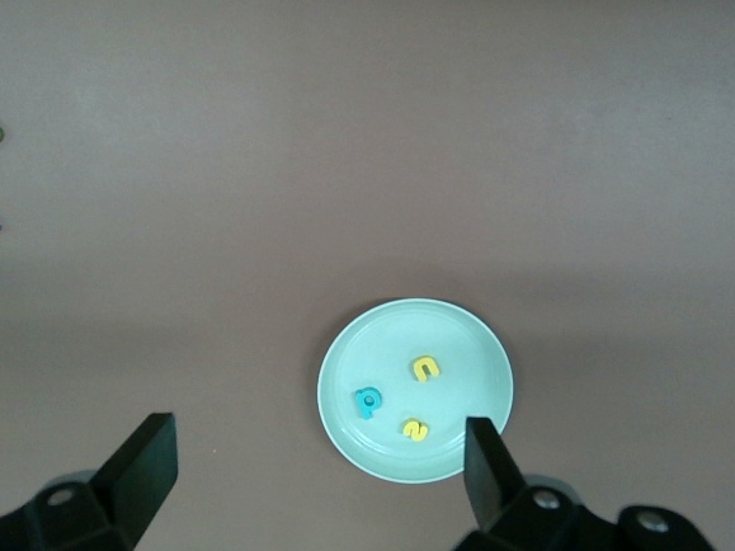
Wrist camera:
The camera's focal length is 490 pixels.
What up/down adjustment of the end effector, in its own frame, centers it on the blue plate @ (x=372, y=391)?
Down: 12.8 cm
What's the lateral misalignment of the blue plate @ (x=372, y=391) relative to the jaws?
Right: 3.0 cm
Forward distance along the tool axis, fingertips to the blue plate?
33.2 cm
